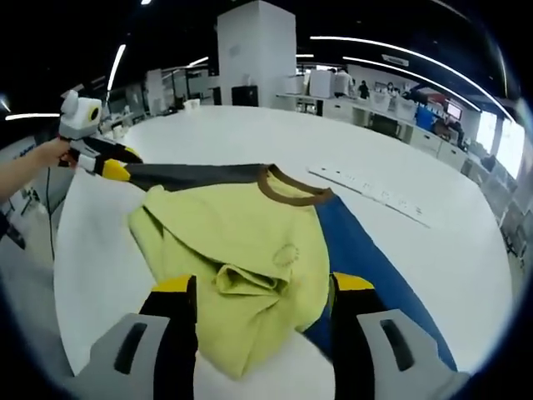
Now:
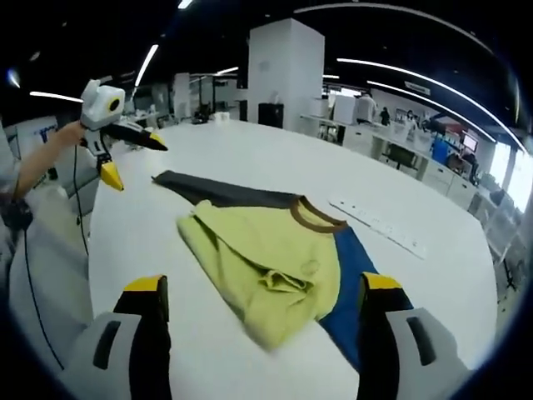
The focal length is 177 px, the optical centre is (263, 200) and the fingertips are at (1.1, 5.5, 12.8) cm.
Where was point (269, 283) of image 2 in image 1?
[221, 284]
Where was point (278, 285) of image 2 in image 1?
[236, 286]
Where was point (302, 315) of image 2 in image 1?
[276, 327]
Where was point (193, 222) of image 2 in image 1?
[143, 214]
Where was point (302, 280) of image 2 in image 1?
[270, 276]
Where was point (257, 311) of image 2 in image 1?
[208, 326]
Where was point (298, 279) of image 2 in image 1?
[264, 275]
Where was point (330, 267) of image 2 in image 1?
[313, 251]
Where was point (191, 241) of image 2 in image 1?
[140, 238]
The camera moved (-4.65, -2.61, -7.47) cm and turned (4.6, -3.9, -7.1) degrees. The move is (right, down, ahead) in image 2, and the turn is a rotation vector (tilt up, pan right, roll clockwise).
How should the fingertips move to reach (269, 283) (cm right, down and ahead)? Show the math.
Same point in image 1: (221, 284)
Lens distortion: too large to triangulate
Estimated depth: about 22.1 cm
Right of the camera: about 0.9 cm
Down from the camera: about 11.2 cm
Offset = (right, down, depth) - fingertips = (0.9, 11.2, 22.1) - (1.1, 5.5, 12.8) = (-0.2, 5.7, 9.3) cm
Is that point where the fingertips would close? no
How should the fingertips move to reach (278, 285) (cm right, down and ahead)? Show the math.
Same point in image 1: (236, 286)
Lens distortion: too large to triangulate
Estimated depth: about 22.1 cm
Right of the camera: about 2.1 cm
Down from the camera: about 11.6 cm
Offset = (right, down, depth) - fingertips = (2.1, 11.6, 22.1) - (1.1, 5.5, 12.8) = (1.0, 6.1, 9.3) cm
Is that point where the fingertips would close? no
